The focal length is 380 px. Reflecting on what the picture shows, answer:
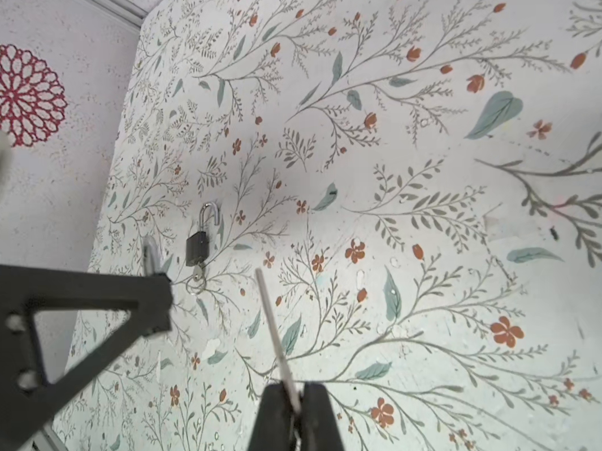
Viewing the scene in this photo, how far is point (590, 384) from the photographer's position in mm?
176

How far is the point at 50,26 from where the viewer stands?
0.681 metres

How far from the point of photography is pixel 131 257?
1.784ft

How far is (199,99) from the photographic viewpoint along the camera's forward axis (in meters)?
0.494

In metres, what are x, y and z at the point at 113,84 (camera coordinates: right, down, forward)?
(-0.393, -0.277, 0.766)

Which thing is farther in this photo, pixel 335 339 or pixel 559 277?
pixel 335 339

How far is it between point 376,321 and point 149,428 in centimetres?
30.8

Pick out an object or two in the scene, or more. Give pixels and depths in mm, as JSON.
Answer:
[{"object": "key", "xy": [198, 272], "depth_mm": 407}]

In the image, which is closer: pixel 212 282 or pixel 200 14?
pixel 212 282

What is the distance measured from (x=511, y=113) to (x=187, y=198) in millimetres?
360

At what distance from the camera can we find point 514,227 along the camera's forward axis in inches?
8.13

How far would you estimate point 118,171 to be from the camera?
0.650 meters

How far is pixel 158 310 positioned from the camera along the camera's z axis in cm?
18.8

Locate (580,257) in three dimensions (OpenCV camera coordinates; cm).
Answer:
(13.4, 1.3, 18.5)

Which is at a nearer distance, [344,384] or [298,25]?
[344,384]

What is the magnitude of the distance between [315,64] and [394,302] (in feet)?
0.700

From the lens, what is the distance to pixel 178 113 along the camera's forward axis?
0.530 m

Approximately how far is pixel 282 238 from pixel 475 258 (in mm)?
162
